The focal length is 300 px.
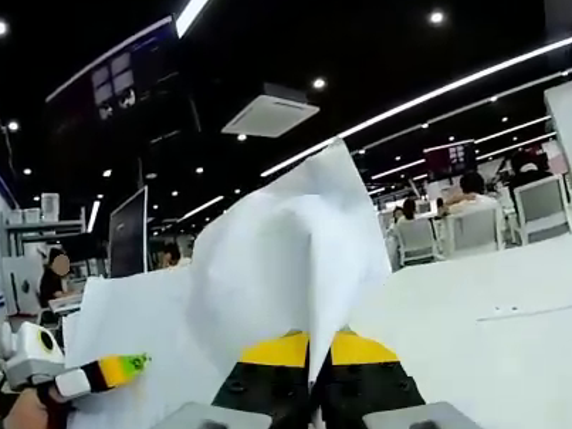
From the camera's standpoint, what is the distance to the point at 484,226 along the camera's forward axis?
1.94 m

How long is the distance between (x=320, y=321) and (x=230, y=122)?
3.62 meters

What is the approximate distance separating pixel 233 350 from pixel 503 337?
346 mm

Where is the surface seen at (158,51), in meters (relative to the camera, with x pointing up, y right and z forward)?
(0.429, -0.358, 0.669)

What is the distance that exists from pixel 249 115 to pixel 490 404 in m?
3.50

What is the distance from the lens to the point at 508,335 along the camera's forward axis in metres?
0.29

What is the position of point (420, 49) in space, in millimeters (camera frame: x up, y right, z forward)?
(2001, 1593, 2936)

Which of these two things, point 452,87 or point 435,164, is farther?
point 452,87

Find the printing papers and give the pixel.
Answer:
[288,252]

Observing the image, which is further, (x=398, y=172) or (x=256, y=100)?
(x=398, y=172)

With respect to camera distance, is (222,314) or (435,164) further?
(435,164)

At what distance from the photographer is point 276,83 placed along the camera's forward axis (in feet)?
11.24

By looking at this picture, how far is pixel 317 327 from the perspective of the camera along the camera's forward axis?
115 millimetres

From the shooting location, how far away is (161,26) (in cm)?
64.5

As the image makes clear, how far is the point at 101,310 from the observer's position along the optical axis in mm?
282

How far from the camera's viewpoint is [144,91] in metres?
0.71

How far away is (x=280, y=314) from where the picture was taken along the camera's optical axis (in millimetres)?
149

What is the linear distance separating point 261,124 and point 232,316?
3.70 meters
